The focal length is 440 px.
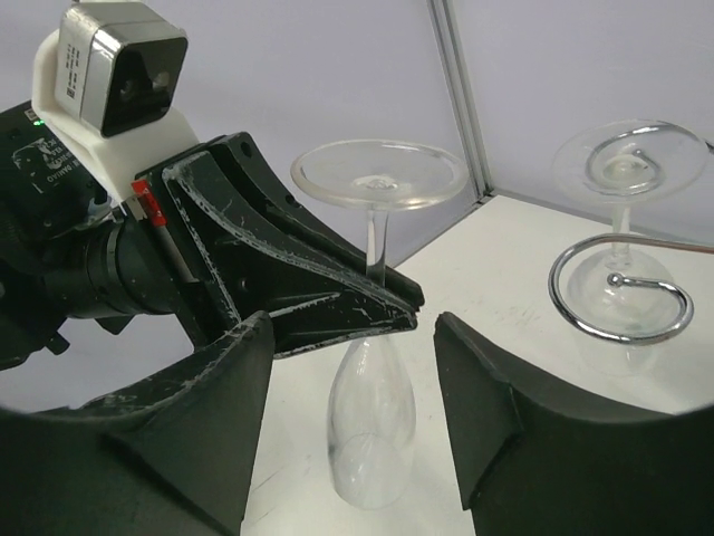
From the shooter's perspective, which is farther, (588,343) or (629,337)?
(588,343)

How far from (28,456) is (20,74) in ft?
2.044

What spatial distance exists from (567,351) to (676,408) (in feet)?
0.411

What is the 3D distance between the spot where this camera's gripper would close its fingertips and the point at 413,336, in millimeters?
521

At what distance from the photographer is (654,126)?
233 millimetres

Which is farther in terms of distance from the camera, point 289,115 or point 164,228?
point 289,115

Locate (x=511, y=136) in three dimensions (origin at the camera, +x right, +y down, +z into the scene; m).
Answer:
(0.285, -0.250, 0.805)

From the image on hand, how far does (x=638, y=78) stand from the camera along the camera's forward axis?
561mm

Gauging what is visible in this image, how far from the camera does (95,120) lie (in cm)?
16.3

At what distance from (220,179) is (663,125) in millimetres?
231

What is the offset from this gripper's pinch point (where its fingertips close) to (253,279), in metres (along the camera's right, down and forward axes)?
(-0.047, -0.014, 0.049)

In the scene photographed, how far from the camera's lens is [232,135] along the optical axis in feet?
0.672

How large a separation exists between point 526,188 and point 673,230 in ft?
0.897

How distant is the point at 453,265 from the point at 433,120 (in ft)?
0.966

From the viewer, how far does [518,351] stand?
0.567m

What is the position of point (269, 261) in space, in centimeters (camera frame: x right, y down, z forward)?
(-3.9, -0.4, 19.2)

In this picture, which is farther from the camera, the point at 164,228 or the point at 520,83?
the point at 520,83

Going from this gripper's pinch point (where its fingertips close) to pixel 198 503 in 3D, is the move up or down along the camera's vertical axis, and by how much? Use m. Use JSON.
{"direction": "down", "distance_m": 0.024}

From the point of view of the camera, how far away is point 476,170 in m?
0.917

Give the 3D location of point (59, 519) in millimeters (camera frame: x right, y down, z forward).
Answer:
(-33, 27, 48)

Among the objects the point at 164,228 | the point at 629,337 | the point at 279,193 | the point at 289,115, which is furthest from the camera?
the point at 289,115

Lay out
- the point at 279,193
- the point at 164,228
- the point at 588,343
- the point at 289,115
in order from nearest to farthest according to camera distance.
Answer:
the point at 164,228 → the point at 279,193 → the point at 588,343 → the point at 289,115

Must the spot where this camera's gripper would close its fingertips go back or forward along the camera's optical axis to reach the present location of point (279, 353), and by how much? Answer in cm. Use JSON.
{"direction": "forward", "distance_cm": 6.4}

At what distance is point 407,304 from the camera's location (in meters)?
0.194

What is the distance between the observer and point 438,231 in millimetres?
900

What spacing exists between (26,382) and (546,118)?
0.919 metres

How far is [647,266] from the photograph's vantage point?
23.30 inches
